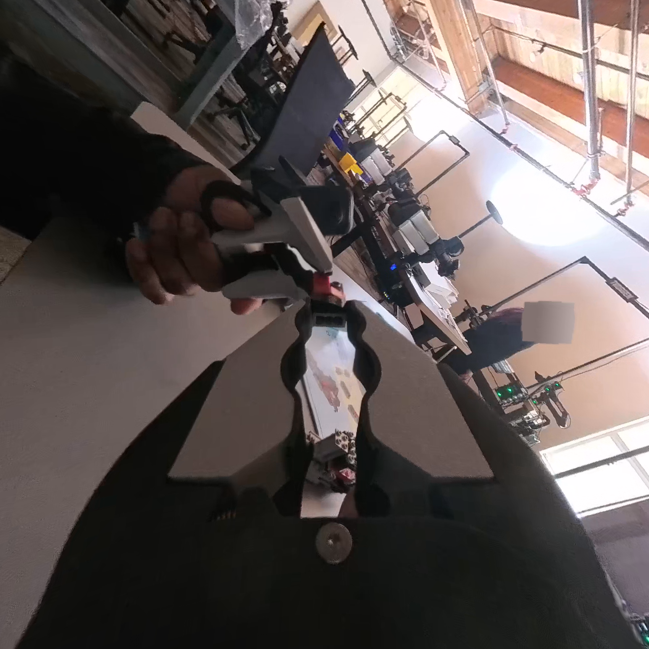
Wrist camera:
Checking: how far is the surface at 624,129 from my camera right now in m? Round it. Answer: 3.3
Next: the surface at 165,615 or the surface at 112,53, which is closer to the camera? Answer: surface at 165,615
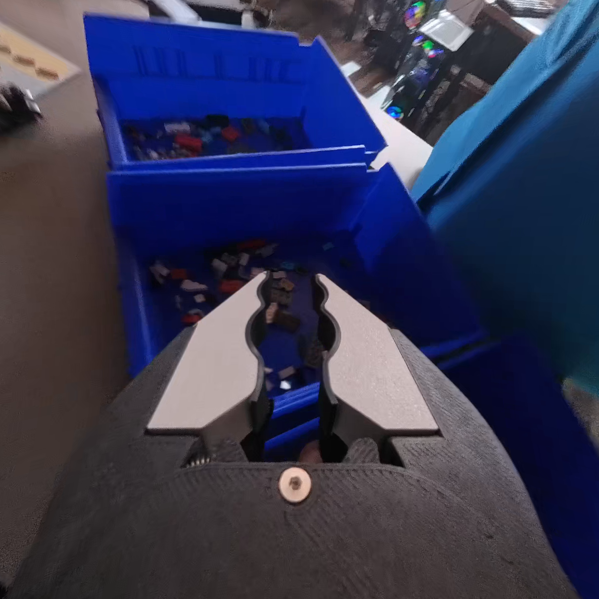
Checking: how far is the surface at 144,134 from my camera right now in m? Round it. Answer: 0.4
Next: the surface at 338,447 or the surface at 478,396, which is closer to the camera? Answer: surface at 338,447
